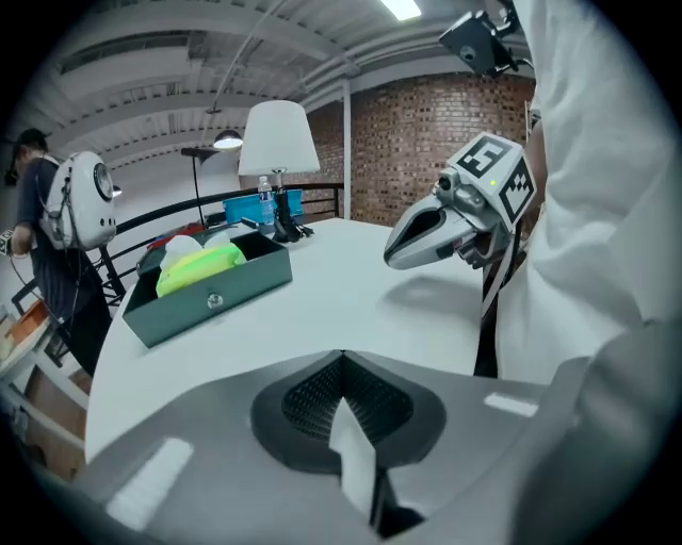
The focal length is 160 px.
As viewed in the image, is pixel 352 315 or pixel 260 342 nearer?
pixel 260 342

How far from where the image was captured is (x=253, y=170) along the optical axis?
0.327 meters

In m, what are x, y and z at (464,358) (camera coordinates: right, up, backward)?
(0.122, -0.087, -0.126)

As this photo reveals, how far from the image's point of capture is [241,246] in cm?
28.5

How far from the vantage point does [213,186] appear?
3.516 m

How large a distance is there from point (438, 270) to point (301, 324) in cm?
26.3

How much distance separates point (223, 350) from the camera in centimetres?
13.8

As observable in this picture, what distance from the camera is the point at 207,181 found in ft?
10.976

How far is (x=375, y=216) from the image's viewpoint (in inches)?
88.09

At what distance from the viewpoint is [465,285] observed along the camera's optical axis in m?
0.234

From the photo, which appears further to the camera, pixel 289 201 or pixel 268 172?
pixel 289 201

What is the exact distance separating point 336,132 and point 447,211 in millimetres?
3000

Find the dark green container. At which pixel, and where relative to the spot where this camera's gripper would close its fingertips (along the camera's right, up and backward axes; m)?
(229,290), offset (-0.157, 0.029, -0.079)

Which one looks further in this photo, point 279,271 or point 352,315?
point 279,271

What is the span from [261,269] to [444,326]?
0.821 ft

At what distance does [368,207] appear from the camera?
89.05 inches

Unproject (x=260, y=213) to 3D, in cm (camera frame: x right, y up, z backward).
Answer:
(-40.0, 29.0, -72.3)

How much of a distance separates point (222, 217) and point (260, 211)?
59.8cm
